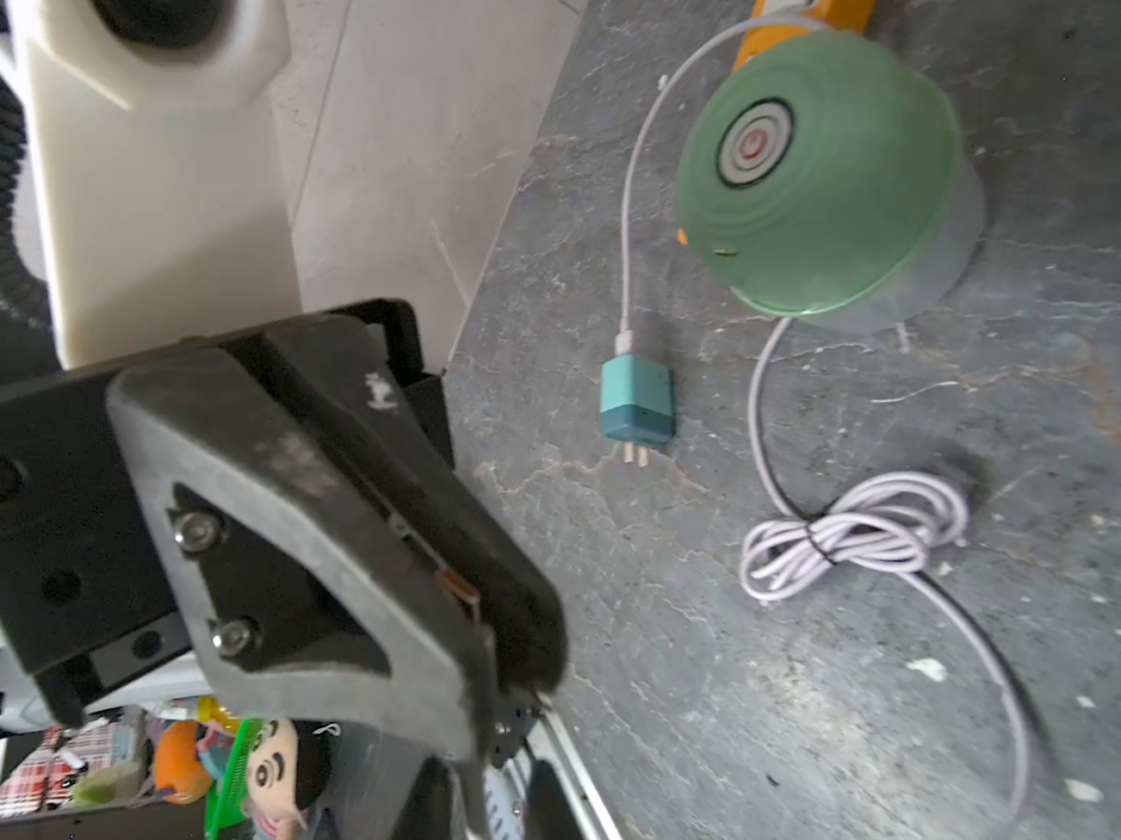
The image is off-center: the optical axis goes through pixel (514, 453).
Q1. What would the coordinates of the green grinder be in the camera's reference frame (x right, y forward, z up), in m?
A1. 0.108, 0.185, 0.078

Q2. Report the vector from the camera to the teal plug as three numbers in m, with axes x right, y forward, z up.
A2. 0.085, 0.348, 0.030

